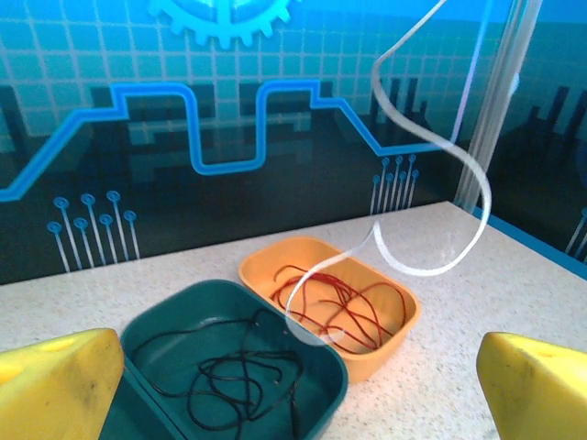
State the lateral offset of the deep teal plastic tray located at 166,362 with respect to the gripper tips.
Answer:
16.4 cm to the left
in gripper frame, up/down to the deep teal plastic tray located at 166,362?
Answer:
28.6 cm down
